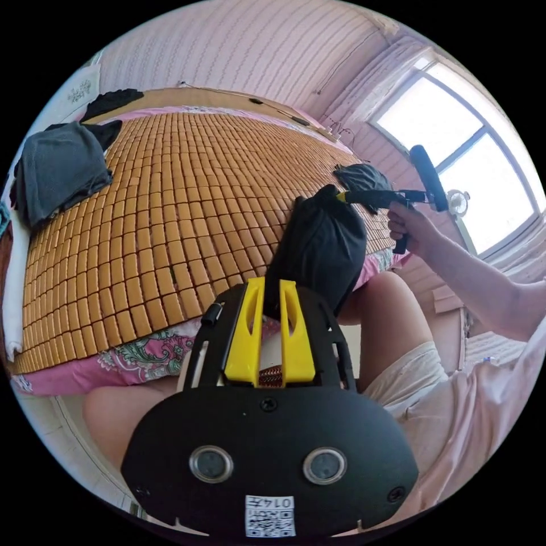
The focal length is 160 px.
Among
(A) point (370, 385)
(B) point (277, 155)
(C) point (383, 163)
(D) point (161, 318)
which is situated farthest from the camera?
(C) point (383, 163)

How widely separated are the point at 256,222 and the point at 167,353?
0.237 m

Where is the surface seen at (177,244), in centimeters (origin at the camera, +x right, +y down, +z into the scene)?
(-13.4, -4.4, 19.1)

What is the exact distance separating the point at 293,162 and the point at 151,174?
40.6 cm

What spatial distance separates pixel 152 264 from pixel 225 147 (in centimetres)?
36.1

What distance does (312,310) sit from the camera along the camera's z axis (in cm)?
9.2

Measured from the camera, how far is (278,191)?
32.9cm

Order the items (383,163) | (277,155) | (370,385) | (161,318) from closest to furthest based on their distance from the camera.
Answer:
(161,318) < (370,385) < (277,155) < (383,163)

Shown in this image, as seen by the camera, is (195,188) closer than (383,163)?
Yes

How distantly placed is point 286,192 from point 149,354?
1.281 ft

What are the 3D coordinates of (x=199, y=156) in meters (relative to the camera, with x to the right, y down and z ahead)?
(-0.173, -0.275, 0.276)

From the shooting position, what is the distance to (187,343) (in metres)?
0.165

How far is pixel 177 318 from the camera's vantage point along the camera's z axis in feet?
0.524

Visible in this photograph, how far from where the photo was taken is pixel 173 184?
22.0cm

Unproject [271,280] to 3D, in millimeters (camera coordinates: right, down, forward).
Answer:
(-8, 3, 234)

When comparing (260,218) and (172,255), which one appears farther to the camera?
(260,218)

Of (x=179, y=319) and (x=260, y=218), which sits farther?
(x=260, y=218)

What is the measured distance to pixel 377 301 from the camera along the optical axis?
12.71 inches

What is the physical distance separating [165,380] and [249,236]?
251 mm

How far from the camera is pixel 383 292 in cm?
32.6

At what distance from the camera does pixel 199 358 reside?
0.211ft

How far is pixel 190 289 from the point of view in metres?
0.180

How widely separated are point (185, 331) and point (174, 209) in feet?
0.595
